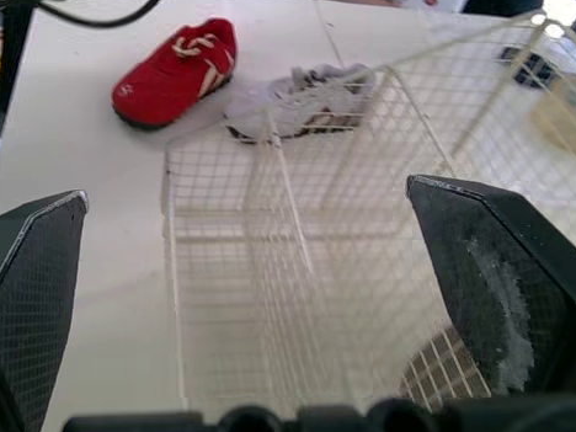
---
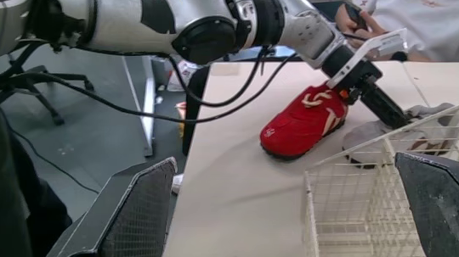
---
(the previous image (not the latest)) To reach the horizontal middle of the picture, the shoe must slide right.
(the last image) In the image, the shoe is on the right.
